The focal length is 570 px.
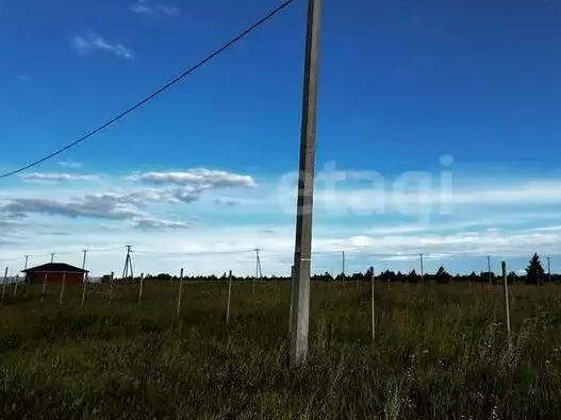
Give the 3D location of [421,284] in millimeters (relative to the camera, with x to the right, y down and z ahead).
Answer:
(6638, 3545, 26357)

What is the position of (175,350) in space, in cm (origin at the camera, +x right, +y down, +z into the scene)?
(-174, 242, 1032)

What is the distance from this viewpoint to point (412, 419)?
580cm

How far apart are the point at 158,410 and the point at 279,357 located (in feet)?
8.36

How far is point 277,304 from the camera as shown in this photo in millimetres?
17698

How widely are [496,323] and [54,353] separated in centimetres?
811

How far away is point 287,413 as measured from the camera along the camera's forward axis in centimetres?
582

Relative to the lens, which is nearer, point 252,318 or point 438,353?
point 438,353

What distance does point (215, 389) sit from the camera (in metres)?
7.40

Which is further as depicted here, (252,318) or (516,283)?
(516,283)

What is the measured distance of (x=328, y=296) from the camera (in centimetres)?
2028

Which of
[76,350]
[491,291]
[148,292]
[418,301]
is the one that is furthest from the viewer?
[148,292]

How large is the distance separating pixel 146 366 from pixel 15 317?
37.2 ft

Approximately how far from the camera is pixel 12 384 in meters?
8.49

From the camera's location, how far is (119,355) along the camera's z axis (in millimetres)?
10251

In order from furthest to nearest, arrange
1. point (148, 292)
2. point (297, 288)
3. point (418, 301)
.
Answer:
1. point (148, 292)
2. point (418, 301)
3. point (297, 288)

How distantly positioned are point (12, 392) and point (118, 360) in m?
1.99

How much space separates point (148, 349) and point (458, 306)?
7.76 m

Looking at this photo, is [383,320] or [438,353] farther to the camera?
[383,320]

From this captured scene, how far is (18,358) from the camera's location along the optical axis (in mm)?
10408

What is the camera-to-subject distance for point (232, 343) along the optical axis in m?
10.8

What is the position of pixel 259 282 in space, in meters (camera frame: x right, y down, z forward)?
(-1.21, 4.78, 38.36)

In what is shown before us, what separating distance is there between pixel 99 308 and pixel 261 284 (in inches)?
579
